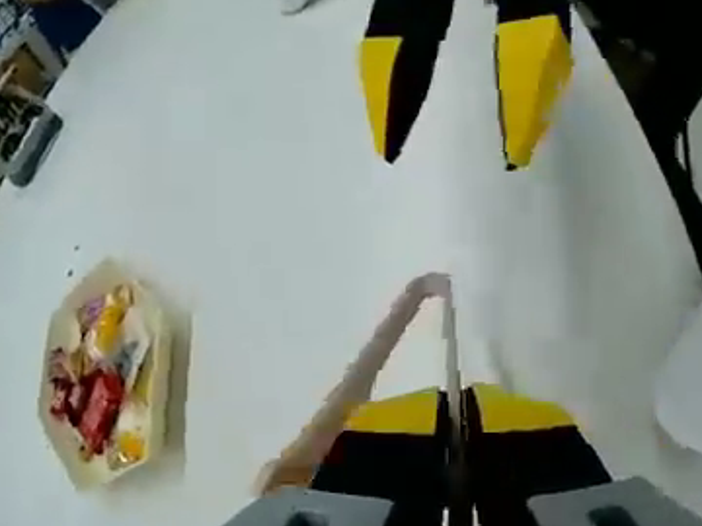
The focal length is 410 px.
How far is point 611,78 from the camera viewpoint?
0.258 m

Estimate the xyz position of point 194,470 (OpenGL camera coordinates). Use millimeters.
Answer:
(-123, -154, -264)

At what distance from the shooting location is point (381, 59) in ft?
0.471

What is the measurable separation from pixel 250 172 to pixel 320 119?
7.9cm

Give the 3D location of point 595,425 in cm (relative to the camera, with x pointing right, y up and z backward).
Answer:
(12.4, -9.5, -18.3)

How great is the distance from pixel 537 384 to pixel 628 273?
87mm

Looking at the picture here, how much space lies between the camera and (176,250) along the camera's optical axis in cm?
35.7

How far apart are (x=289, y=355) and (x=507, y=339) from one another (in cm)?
14.0

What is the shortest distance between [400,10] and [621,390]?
22.0 cm

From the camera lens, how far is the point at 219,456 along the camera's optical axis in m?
0.261

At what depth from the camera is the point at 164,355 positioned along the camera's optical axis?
0.963 feet

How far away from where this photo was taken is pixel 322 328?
271mm

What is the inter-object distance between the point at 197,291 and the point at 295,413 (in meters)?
0.135

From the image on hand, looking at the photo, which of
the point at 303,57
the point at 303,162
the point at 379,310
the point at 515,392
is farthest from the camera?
the point at 303,57

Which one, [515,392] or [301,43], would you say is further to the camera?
[301,43]

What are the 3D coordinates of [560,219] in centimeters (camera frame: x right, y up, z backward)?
(13.2, 2.5, -23.6)

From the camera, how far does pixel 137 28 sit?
2.417ft

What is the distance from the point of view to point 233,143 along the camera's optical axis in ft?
1.279

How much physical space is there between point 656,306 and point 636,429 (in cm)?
7.4

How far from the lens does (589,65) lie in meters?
0.271

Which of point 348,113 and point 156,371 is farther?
point 348,113

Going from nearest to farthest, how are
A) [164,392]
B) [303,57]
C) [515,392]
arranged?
[515,392], [164,392], [303,57]

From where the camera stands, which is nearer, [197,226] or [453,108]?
[453,108]
